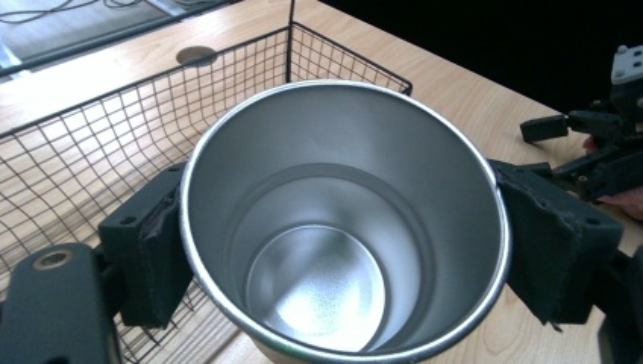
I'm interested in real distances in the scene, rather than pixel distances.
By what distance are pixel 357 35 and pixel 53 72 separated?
382mm

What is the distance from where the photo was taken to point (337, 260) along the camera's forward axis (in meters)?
0.124

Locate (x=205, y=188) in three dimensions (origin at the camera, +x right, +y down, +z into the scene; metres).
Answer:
(-0.029, 0.002, 0.082)

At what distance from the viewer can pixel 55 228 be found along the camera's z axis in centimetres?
24.5

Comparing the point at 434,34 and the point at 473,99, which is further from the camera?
the point at 434,34

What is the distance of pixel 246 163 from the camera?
9.6cm

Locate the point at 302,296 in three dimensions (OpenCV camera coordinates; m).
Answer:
(-0.006, 0.040, 0.114)

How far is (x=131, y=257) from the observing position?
0.213 feet

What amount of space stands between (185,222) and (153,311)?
21 mm

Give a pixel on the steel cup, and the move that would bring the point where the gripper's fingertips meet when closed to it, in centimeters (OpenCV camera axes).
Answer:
[345, 220], offset (-0.1, 0.9, 1.5)

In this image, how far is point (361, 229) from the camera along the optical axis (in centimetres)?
12.6

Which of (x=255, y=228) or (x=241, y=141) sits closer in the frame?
(x=241, y=141)

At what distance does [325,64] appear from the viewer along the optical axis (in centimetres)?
42.3

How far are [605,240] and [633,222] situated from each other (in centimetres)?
34.0

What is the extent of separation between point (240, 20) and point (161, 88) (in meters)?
0.183

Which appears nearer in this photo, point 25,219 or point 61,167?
point 25,219

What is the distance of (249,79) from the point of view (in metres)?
0.384

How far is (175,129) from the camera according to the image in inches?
12.63
